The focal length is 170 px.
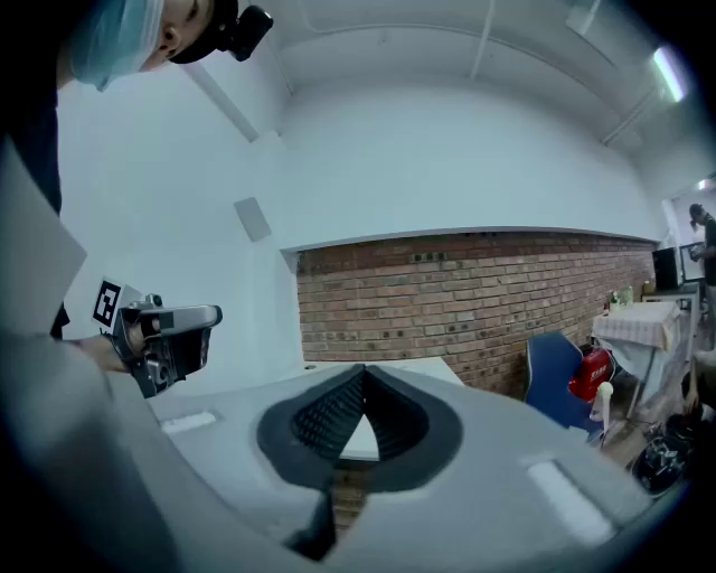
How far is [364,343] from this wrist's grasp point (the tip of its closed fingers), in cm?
87.4

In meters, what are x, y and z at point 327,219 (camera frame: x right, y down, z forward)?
(-0.177, -0.341, 0.869)

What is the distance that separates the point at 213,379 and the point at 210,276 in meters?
0.427

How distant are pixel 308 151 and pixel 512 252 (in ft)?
4.836

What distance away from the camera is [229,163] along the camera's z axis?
0.655m

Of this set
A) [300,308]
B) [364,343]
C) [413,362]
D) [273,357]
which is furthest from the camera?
[300,308]

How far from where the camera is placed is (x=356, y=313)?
954 millimetres

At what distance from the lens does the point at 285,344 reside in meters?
0.873

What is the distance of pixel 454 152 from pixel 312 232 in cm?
98.5

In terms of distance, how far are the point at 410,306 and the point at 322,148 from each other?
3.728ft

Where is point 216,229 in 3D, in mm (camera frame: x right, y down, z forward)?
(-657, -244, 619)

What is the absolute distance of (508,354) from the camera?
0.790 metres

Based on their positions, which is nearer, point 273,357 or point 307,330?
point 273,357

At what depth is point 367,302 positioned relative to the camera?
37.45 inches

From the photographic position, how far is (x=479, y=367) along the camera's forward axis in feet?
2.673

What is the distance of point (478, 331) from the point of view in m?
0.839

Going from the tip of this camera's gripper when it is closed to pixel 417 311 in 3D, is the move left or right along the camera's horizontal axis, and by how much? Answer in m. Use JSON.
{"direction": "right", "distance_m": 0.327}

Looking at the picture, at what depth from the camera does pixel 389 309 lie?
92.9 centimetres

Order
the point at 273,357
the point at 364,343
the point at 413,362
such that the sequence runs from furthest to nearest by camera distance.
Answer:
the point at 364,343 → the point at 413,362 → the point at 273,357

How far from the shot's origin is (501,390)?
30.39 inches

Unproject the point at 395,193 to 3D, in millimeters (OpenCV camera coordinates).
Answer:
(188, -481, 831)

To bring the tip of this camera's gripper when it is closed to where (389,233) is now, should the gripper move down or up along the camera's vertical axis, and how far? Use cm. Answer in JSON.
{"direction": "up", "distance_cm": 30.3}

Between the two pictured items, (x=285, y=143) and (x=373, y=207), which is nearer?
(x=373, y=207)

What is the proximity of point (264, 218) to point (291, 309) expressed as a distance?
531 millimetres

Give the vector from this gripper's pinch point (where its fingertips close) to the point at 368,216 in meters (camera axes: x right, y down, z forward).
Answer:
(0.051, -0.398, 0.733)

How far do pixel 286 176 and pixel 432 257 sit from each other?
1036mm

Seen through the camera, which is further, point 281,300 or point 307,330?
point 307,330
